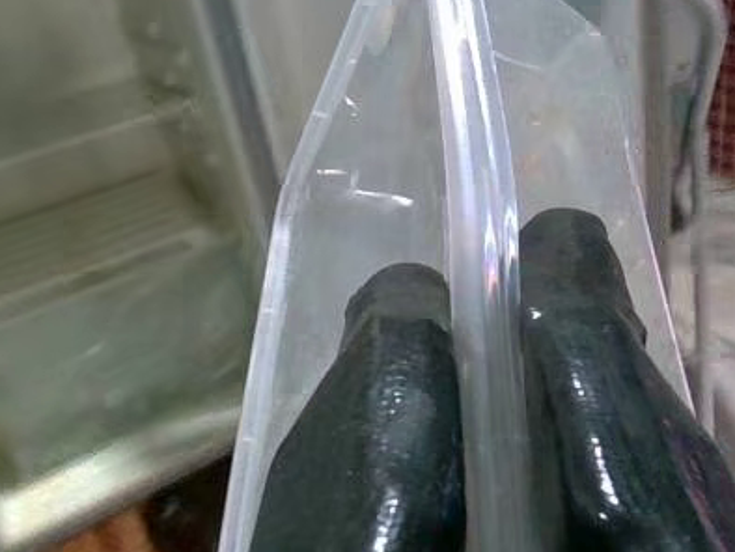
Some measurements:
Query: Which is closer to the camera if you compare the spot at pixel column 19, row 442 and the spot at pixel column 644, row 90?
Result: The closer one is the spot at pixel column 644, row 90.
Query: Estimate how far from the lens the spot at pixel column 144, row 461 is.
Result: Close to 0.996 m.
Query: i need the depth for the spot at pixel column 614, row 289
Result: Roughly 0.079 m.
Query: How far does the spot at pixel column 271, row 316 sit from the spot at pixel column 92, row 532?
Result: approx 0.914 m
Query: please estimate depth for the spot at pixel column 92, row 532
Result: 0.967 m from the camera.
